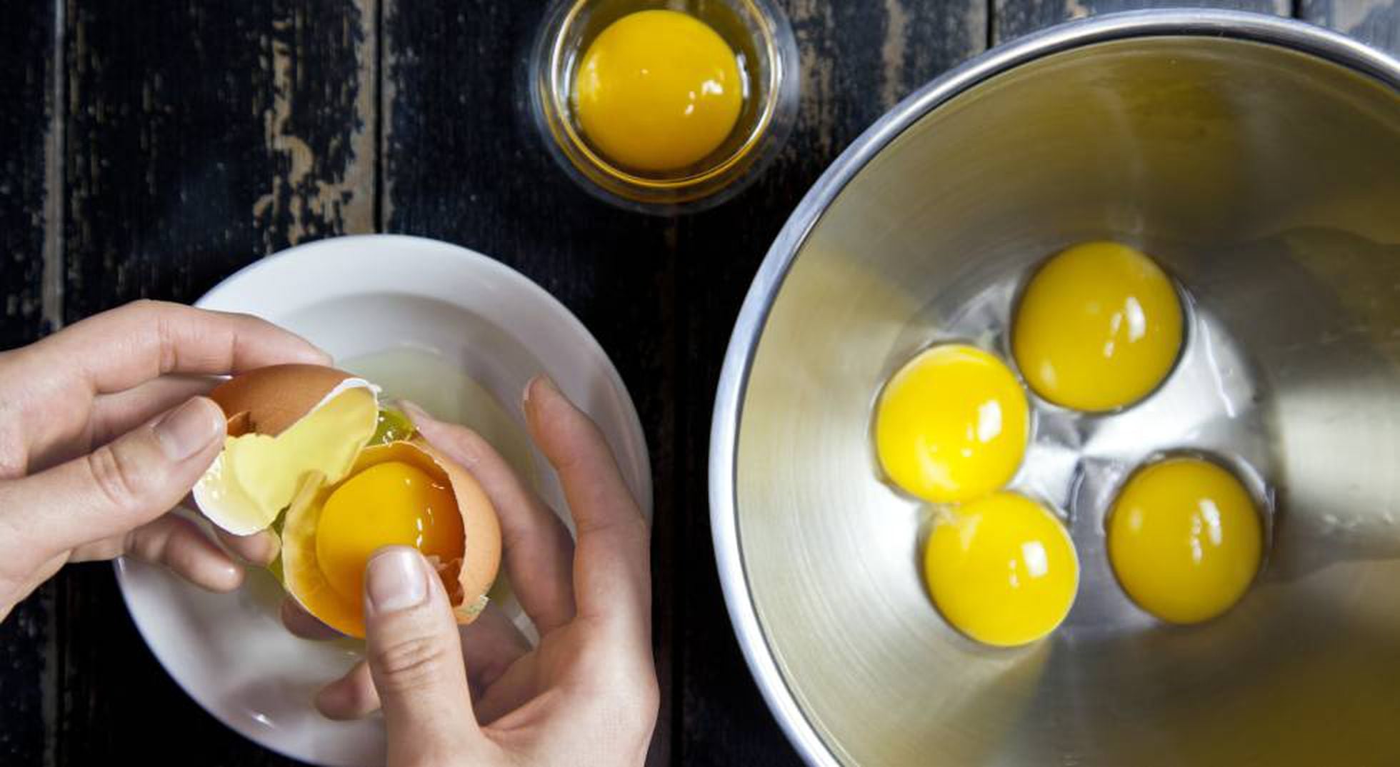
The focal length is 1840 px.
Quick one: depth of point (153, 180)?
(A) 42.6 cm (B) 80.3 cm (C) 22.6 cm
(A)
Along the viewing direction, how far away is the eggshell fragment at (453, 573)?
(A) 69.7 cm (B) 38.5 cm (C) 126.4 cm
(B)
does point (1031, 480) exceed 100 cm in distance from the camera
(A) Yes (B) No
(B)
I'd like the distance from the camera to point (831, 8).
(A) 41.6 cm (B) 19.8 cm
(A)
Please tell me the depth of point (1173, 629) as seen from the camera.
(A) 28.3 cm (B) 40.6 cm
(B)
